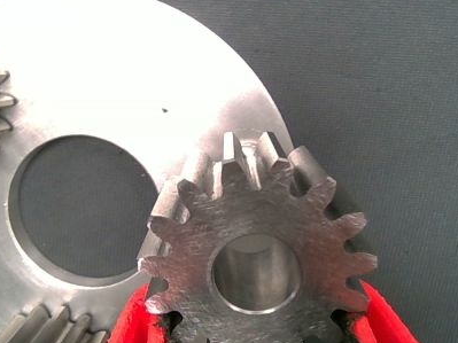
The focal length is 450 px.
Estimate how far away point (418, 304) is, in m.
0.149
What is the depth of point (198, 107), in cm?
13.2
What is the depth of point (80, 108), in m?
0.134
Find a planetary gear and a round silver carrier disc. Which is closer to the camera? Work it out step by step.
Planetary gear: at (245, 299), depth ≈ 7.9 cm
Round silver carrier disc: at (109, 64), depth ≈ 13.0 cm
Depths: 7.9 < 13.0
Answer: planetary gear
